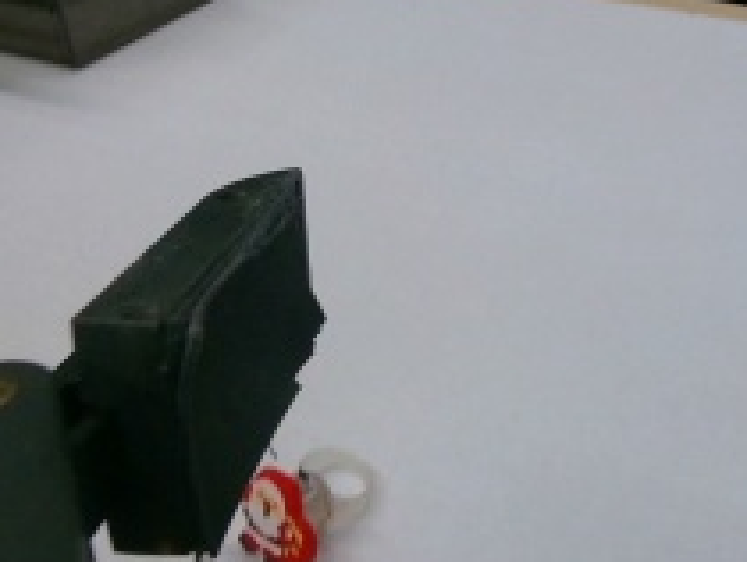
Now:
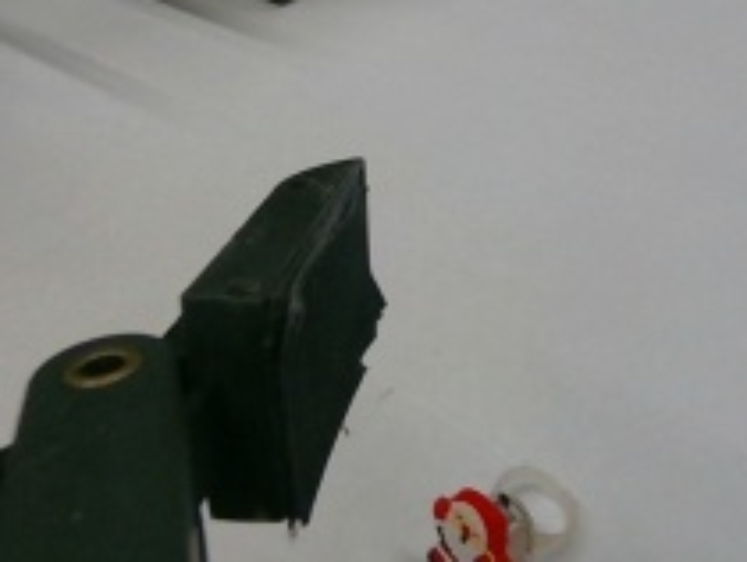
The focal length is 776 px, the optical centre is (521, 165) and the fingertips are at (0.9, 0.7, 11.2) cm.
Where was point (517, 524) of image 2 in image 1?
[315, 493]
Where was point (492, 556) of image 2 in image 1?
[292, 521]
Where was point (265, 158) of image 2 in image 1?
[68, 220]
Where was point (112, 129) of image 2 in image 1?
out of view
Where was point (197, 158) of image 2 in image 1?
out of view
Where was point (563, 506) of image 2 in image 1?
[365, 479]
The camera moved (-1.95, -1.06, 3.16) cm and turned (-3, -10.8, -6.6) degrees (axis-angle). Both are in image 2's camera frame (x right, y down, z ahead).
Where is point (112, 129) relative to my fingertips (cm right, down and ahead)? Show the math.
Match in image 1: out of view, so can't triangulate
Depth ~ 30.3 cm
Right of the camera = (x - centre x) * depth / focal length = (112 - 521) * 30.3 / 776 = -16.0 cm
Down from the camera = (y - centre y) * depth / focal length = (129 - 165) * 30.3 / 776 = -1.4 cm
From the fingertips = (right, down, depth) - fingertips = (-16.0, -1.4, 30.3) - (0.9, 0.7, 11.2) = (-16.9, -2.1, 19.1) cm
Between the fingers? no
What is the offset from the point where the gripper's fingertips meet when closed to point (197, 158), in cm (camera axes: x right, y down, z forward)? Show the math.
Match in image 1: out of view, so can't triangulate
Depth ~ 28.9 cm
Right of the camera = (x - centre x) * depth / focal length = (197 - 521) * 28.9 / 776 = -12.1 cm
Down from the camera = (y - centre y) * depth / focal length = (158 - 165) * 28.9 / 776 = -0.3 cm
From the fingertips = (right, down, depth) - fingertips = (-12.1, -0.3, 28.9) - (0.9, 0.7, 11.2) = (-13.0, -1.0, 17.7) cm
Between the fingers? no
